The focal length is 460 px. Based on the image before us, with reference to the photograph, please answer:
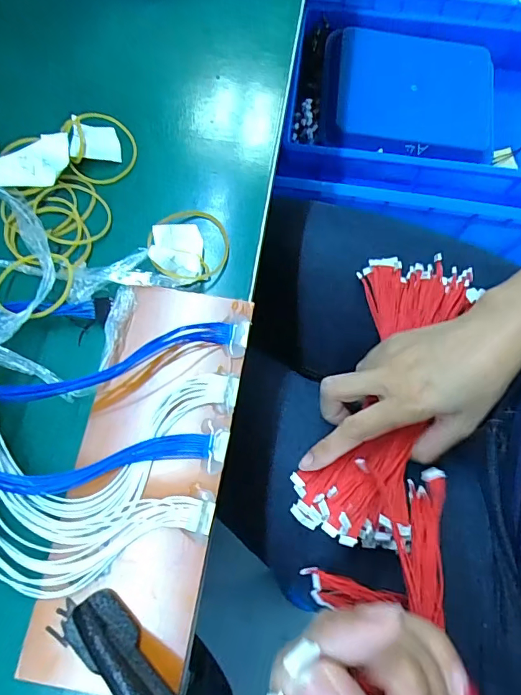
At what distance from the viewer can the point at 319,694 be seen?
139mm

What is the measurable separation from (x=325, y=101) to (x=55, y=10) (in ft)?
1.435

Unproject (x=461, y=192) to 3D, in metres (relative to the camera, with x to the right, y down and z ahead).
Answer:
(0.314, -0.243, 0.724)

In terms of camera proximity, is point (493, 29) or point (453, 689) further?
point (493, 29)

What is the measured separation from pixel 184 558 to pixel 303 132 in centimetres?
67.5

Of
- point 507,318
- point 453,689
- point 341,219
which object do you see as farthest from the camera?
point 341,219

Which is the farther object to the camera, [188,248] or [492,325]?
[492,325]

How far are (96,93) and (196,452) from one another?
0.465m

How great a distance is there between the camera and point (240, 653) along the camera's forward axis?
73.6 cm

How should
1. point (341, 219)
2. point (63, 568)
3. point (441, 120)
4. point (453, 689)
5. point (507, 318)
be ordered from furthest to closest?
point (441, 120) → point (341, 219) → point (507, 318) → point (63, 568) → point (453, 689)

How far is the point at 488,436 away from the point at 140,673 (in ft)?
0.957

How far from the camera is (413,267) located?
0.401m

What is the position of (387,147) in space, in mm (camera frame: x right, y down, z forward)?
(189, -298, 685)

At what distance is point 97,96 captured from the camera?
518 millimetres

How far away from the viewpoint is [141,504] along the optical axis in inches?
8.74

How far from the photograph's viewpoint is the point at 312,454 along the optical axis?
0.336m

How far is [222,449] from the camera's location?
0.233m

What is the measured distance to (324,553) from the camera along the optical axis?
33.3 centimetres

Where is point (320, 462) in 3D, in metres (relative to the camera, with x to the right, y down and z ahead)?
(0.043, 0.082, 0.330)

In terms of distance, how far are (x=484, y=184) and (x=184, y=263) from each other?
2.006 ft

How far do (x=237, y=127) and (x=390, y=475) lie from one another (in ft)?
1.398

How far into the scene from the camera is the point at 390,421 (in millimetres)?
321

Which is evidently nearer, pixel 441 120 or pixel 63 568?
pixel 63 568
